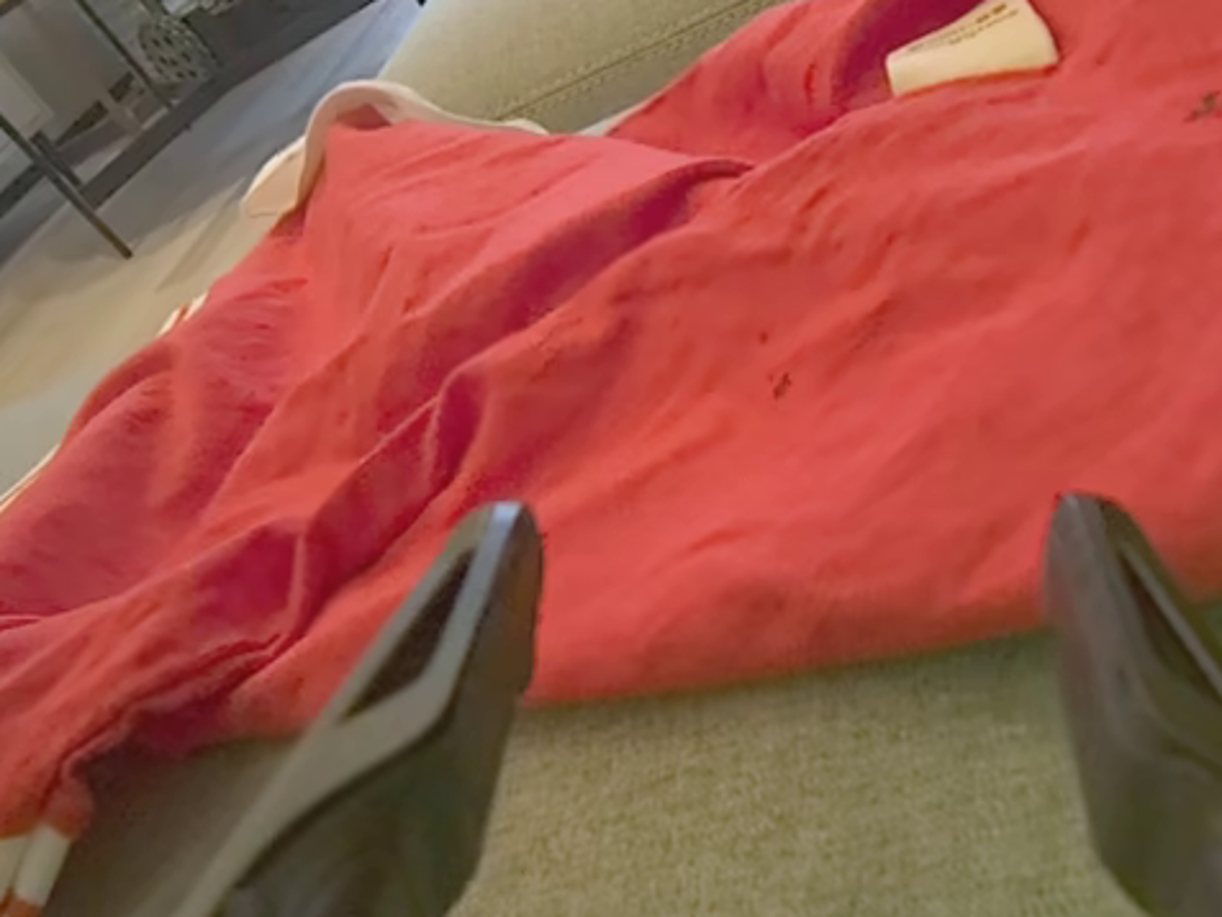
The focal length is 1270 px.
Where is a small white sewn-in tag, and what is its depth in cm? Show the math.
Position in the image: (992, 39)
Edges: (921, 89), (1040, 19)
Apparent size = √((1040 - 921)² + (89 - 19)²) = 138 px
True size ≈ 2.3 cm
Depth = focal length · true size / apparent size = 1270 · 2.3 / 138 = 21.2 cm
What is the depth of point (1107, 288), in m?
0.151
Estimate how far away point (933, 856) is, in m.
0.136
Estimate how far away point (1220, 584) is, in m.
0.128
